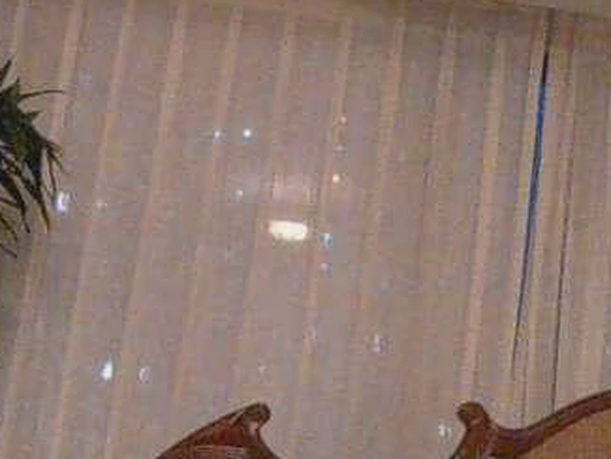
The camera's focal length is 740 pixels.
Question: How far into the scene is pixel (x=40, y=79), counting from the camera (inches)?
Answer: Approx. 103.9 in

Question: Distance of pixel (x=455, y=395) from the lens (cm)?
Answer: Approx. 255.7 cm

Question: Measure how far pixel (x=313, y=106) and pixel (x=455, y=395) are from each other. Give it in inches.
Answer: Approx. 44.7 in

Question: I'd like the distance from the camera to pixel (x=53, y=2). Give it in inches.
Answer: Approx. 106.3 in

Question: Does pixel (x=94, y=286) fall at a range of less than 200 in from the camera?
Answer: Yes

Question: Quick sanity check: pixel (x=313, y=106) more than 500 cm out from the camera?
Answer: No

